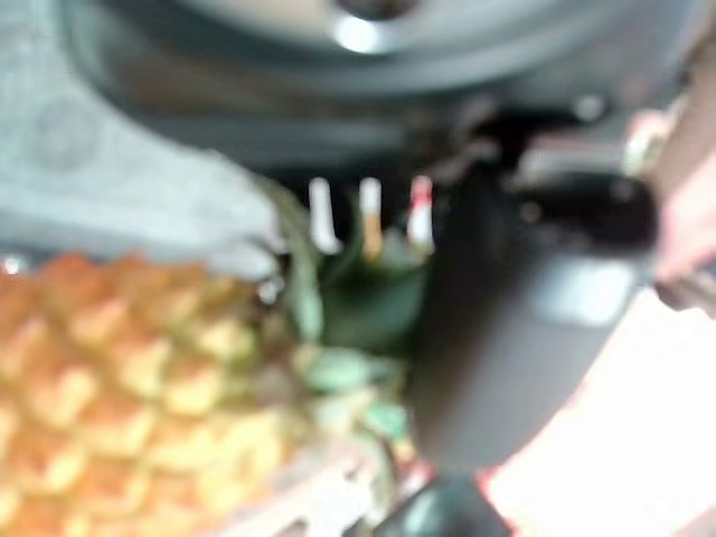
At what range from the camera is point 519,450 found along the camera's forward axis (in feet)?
0.252

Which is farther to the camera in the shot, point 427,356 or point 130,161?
point 130,161

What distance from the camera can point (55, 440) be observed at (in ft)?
0.257

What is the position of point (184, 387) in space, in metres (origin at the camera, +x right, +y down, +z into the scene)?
(-0.051, 0.029, 0.092)

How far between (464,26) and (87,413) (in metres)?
0.111

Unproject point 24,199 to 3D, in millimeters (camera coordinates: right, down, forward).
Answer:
(-456, -106, 438)

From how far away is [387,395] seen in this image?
9.3 centimetres

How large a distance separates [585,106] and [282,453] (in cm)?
10.6

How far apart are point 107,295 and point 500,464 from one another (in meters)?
0.115

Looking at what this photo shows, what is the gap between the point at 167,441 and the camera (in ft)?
0.293

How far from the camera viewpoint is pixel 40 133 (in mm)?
400

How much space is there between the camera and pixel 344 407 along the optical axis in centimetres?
9.6

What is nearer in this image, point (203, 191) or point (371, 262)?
point (371, 262)

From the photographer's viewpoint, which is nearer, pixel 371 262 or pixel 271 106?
pixel 271 106

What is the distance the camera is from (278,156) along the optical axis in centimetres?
6.2

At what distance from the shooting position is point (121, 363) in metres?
0.090

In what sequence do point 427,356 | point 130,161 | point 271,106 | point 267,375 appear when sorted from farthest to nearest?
point 130,161 > point 267,375 > point 427,356 > point 271,106

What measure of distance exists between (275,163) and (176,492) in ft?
0.293

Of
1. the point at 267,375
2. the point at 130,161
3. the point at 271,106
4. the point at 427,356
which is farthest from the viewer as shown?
the point at 130,161

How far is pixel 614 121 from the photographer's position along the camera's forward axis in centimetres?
4.8

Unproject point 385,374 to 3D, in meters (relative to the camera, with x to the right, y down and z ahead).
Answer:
(0.003, 0.026, 0.093)

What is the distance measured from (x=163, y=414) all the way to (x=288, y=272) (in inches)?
1.96

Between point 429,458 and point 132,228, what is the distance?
63.6 cm
